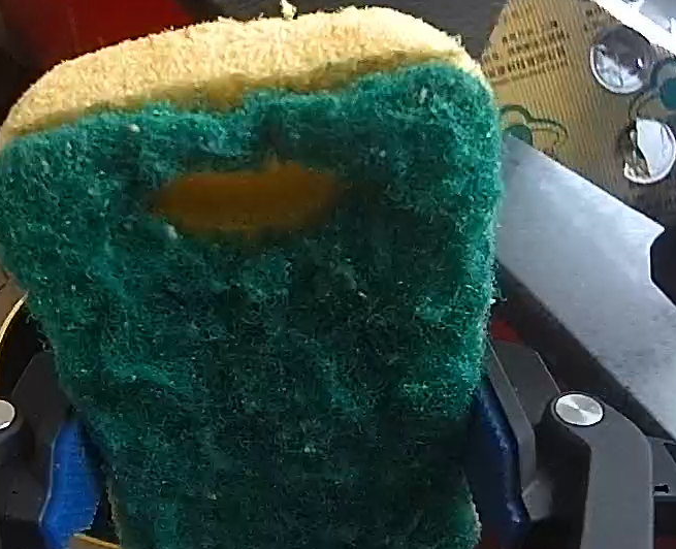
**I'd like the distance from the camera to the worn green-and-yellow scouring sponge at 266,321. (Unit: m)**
about 0.074m

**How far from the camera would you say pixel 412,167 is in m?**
about 0.067m

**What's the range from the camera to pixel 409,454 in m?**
about 0.088m

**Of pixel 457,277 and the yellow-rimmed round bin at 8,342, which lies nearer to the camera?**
pixel 457,277

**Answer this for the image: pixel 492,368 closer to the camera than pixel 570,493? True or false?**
false

